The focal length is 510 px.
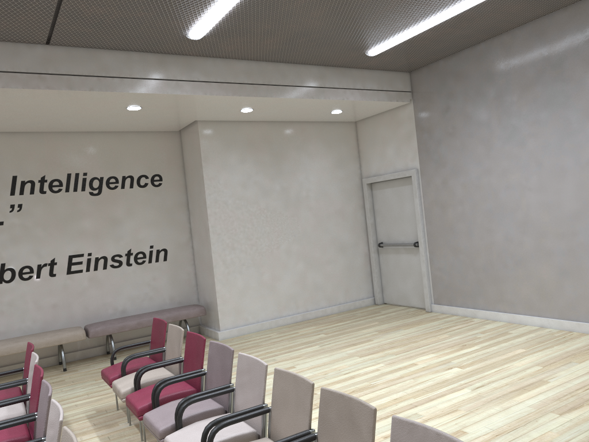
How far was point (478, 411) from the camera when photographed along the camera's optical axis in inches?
171

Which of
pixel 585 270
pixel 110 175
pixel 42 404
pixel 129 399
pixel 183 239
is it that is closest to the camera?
pixel 42 404

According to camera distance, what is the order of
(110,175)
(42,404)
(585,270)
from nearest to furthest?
(42,404)
(585,270)
(110,175)

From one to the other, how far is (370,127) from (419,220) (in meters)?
2.06

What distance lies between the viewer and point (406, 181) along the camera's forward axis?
8.84 metres

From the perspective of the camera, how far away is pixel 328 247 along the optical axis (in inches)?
367

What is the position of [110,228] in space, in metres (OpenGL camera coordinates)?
(-2.96, -0.12, -8.18)

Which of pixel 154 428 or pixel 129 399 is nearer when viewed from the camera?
pixel 154 428

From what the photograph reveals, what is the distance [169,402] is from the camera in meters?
4.10

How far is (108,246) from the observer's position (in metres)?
8.16

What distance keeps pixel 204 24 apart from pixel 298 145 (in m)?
3.87

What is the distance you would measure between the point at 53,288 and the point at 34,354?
3.61 m

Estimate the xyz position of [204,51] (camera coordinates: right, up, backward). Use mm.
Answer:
(-1128, 2128, -6389)

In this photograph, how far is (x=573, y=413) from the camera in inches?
162

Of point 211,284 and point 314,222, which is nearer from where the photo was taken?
point 211,284

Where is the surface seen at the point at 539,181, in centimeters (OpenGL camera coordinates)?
(321, 52, -669)

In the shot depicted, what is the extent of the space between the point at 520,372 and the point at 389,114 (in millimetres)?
5139

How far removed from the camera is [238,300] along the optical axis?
328 inches

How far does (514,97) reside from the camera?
688 cm

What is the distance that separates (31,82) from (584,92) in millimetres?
6344

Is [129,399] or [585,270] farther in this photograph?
[585,270]

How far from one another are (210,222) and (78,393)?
124 inches

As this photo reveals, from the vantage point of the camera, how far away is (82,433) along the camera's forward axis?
483cm
